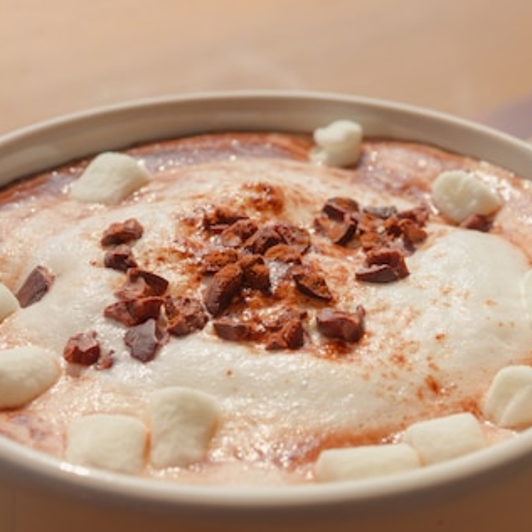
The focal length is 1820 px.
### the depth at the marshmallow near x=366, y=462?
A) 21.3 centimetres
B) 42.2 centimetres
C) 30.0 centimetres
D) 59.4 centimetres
A

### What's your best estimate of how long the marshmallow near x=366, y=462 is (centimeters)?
1.2 centimetres

